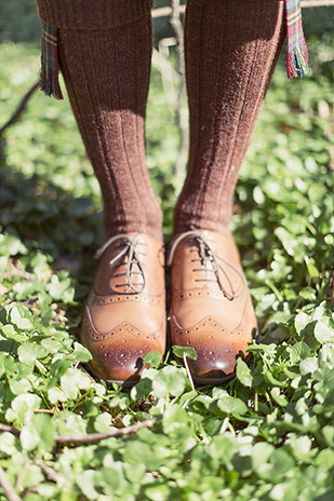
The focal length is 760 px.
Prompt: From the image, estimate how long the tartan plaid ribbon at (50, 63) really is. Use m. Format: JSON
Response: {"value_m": 0.083}

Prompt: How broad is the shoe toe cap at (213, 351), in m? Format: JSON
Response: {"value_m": 0.087}

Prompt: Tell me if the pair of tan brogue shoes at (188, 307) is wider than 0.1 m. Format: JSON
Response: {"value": true}

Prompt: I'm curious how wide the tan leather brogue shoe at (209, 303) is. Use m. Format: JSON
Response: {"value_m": 0.104}

